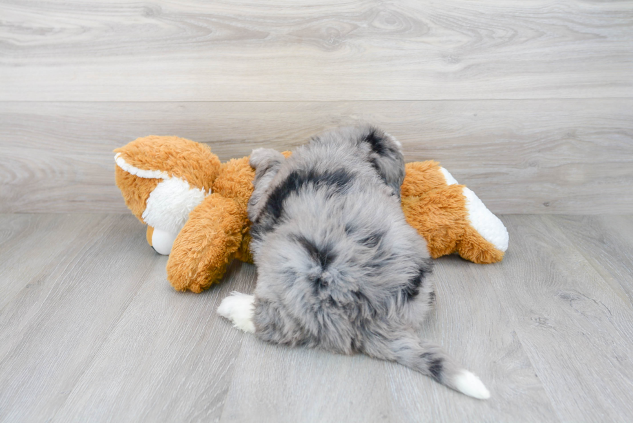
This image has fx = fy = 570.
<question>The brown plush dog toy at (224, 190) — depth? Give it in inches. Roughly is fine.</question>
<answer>30 inches</answer>
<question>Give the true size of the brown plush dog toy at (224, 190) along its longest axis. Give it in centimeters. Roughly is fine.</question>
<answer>50 centimeters</answer>
